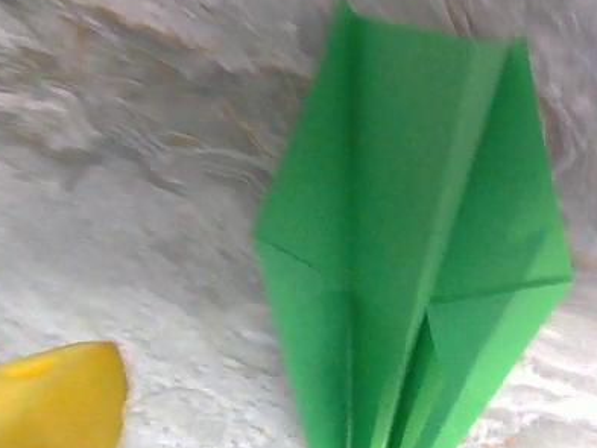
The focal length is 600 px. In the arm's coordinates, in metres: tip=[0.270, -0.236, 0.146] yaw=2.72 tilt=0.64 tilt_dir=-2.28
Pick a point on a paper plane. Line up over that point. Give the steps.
Paper plane: at (409, 266)
Going straight down, the gripper lands at: (311, 299)
Error right in the image ≈ 0.032 m
Error up in the image ≈ 0.012 m
Image right, in the arm's axes = (cos(yaw), sin(yaw)) = (cos(2.72), sin(2.72)) = (-0.912, 0.409)
Image up, in the arm's axes = (-sin(yaw), cos(yaw)) = (-0.409, -0.912)
Move = error right × image right + error up × image up = 0.032 × (-0.912, 0.409) + 0.012 × (-0.409, -0.912) = (-0.034, 0.002) m
Goal = tip + move = (0.270, -0.236) + (-0.034, 0.002) = (0.236, -0.234) m
Length of the move = √((-0.034)² + 0.002²) = 0.034 m
Lined up to begin with (within 0.02 m)? 0.034 ≥ 0.02, so no
